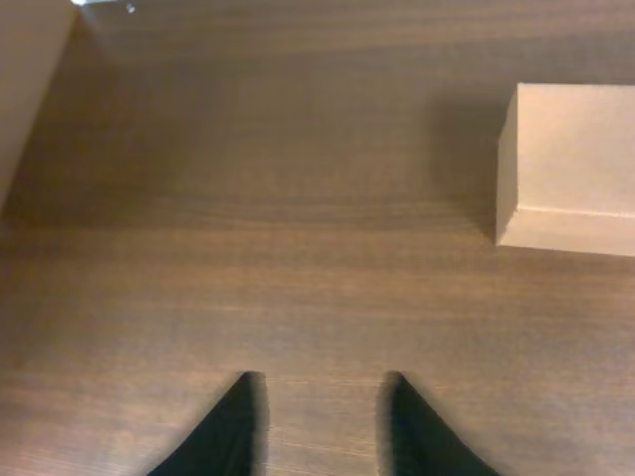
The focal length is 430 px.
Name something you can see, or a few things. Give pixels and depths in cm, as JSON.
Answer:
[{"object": "box", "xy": [627, 164], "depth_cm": 35.7}, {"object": "table", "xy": [238, 238], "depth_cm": 52.0}]

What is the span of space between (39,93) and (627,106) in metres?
0.773

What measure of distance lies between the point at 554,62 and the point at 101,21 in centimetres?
70.0

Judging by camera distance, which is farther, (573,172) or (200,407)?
(200,407)

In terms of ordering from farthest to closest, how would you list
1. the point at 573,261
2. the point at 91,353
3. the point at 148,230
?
the point at 148,230, the point at 91,353, the point at 573,261

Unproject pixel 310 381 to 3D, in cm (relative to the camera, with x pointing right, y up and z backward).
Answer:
(-0.7, -14.8, -44.2)

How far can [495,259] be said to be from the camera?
451 millimetres

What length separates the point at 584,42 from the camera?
0.531m

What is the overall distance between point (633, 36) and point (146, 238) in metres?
0.661

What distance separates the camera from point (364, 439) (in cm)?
41.2

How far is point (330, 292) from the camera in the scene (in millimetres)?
473

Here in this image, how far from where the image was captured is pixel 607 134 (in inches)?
14.61

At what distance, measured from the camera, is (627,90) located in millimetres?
384

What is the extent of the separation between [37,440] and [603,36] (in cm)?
82.4

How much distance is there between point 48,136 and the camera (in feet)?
2.111

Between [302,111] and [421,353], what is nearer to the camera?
[421,353]

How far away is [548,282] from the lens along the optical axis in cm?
43.3

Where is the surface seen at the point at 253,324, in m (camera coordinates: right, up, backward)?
(-0.070, -0.096, -0.476)
